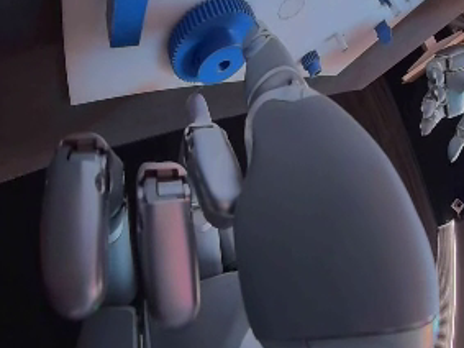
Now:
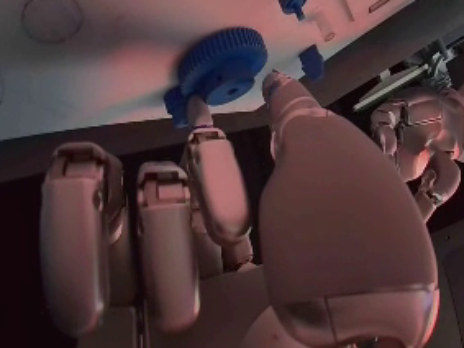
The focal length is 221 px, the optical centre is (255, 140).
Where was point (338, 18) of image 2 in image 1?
[401, 3]
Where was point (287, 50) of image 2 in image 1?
[368, 24]
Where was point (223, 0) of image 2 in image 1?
[352, 0]
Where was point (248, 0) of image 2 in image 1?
out of view
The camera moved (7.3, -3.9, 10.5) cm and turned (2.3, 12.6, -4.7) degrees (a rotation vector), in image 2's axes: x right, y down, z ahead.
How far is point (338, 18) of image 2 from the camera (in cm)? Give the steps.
Same point in image 1: (401, 3)
Lens distortion: too large to triangulate
Estimated depth ≈ 16.8 cm
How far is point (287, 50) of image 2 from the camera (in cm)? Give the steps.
Same point in image 1: (368, 24)
Lens distortion: too large to triangulate
Estimated depth ≈ 18.5 cm
